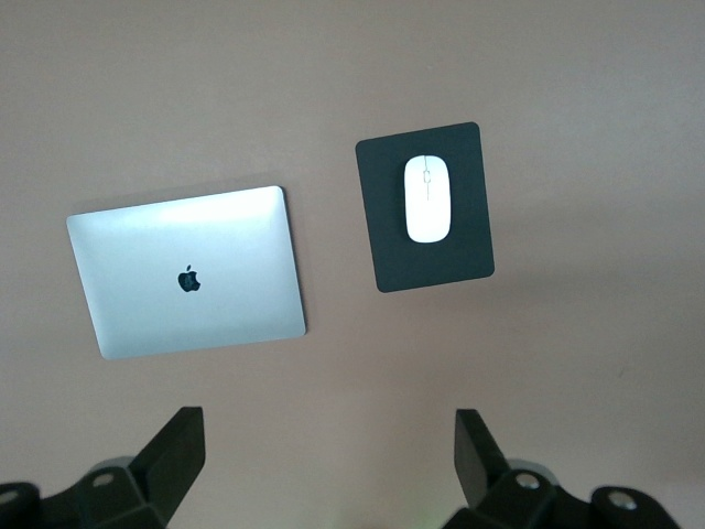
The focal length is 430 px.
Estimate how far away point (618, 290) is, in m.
0.593
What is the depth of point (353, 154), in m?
0.565
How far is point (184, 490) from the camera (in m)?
0.133
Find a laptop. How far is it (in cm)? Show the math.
Location: (187, 274)
Edge pixels: (85, 290), (293, 260)
Size in the image = √((293 - 85)² + (290 - 260)²) = 210 px
Actual size ≈ 30.1 cm
Depth = focal length · actual size / size in the image = 430 · 30.1 / 210 = 61.6 cm
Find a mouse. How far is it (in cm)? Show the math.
Location: (426, 182)
Edge pixels: (427, 155), (427, 243)
Size in the image = 243 - 155 = 88 px
Actual size ≈ 11.1 cm
Depth = focal length · actual size / size in the image = 430 · 11.1 / 88 = 54.2 cm
